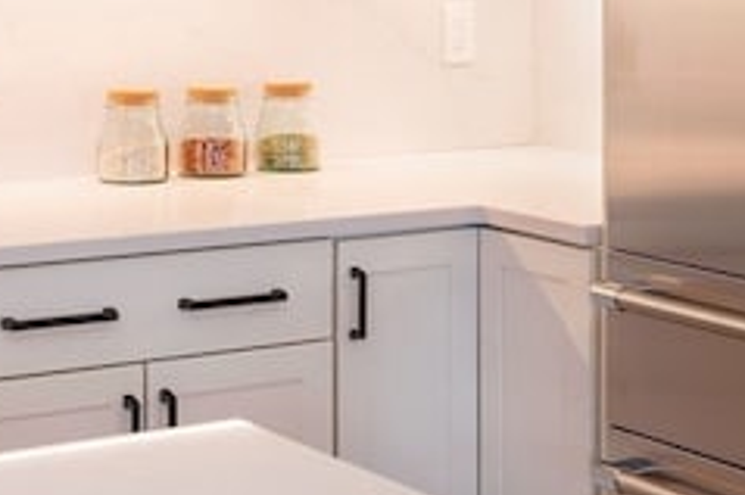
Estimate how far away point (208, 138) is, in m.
3.527
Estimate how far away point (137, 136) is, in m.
3.449
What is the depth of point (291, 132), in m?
3.631
